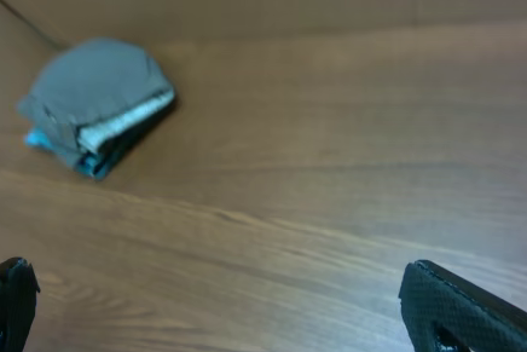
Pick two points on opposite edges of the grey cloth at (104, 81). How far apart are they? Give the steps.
Actual size ≈ 25.0 cm
Edge pixels: (41, 130), (143, 51)
Apparent size = √((143 − 41)² + (130 − 51)²) = 129 px
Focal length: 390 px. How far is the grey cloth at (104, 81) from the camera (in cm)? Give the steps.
Distance from the camera = focal length × actual size ÷ apparent size = 390 × 25.0 ÷ 129 = 75.6 cm
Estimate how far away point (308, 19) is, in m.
0.712
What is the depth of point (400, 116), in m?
0.564
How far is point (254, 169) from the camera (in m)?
0.611
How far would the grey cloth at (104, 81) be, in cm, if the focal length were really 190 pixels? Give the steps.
Distance from the camera = focal length × actual size ÷ apparent size = 190 × 25.0 ÷ 129 = 36.8 cm
